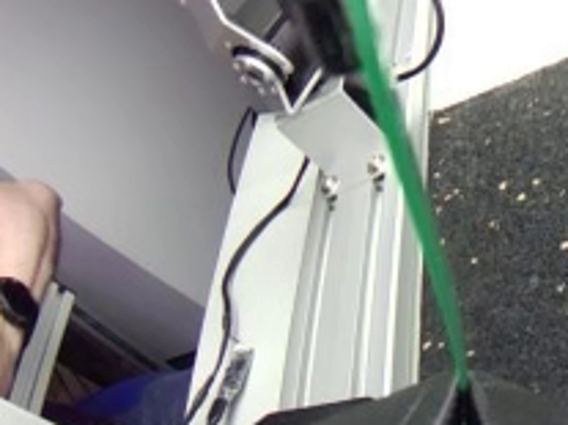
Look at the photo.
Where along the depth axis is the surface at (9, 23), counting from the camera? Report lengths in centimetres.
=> about 140.5 cm
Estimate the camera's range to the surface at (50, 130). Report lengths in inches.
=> about 56.3 in
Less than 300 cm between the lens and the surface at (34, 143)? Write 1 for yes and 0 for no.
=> 1
